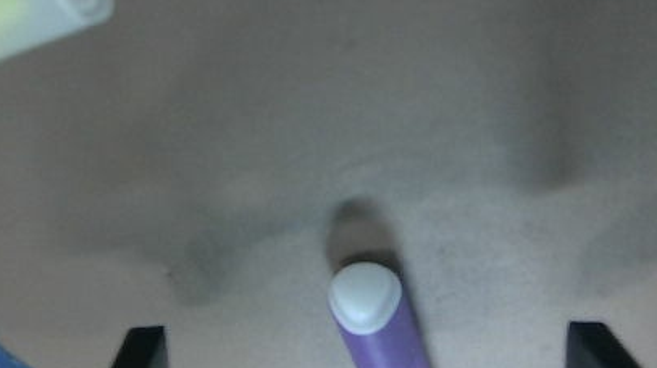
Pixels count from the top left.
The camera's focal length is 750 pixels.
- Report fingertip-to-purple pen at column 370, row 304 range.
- about 1.7 centimeters
